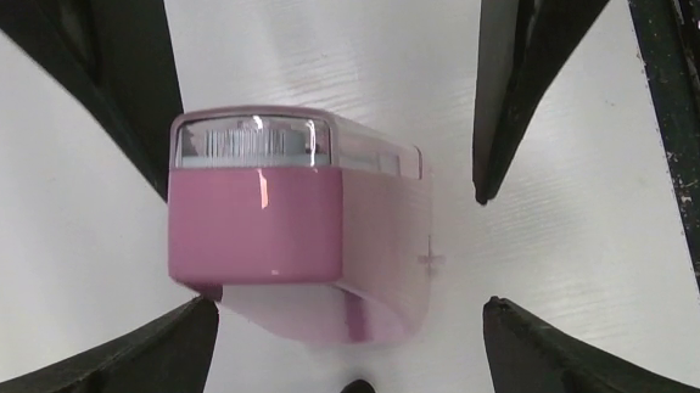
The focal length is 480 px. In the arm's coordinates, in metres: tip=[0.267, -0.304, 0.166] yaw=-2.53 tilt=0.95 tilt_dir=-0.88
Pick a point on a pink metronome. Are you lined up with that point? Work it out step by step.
Pink metronome: pixel (300, 209)
Spot straight below the gripper: (388, 298)
Offset right in the picture ≈ -0.004 m
Offset up in the picture ≈ 0.024 m
Picture right, in the arm's axes = (cos(yaw), sin(yaw)) = (cos(-2.53), sin(-2.53)) = (-0.819, -0.574)
Picture up, in the arm's axes = (-sin(yaw), cos(yaw)) = (0.574, -0.819)
Move = offset right × picture right + offset up × picture up = -0.004 × (-0.819, -0.574) + 0.024 × (0.574, -0.819) = (0.017, -0.017) m
New position = tip + move = (0.267, -0.304) + (0.017, -0.017) = (0.284, -0.321) m
Distance to move = √(0.017² + (-0.017)²) = 0.024 m
Lined up (within 0.02 m)? 0.024 ≥ 0.02, so no
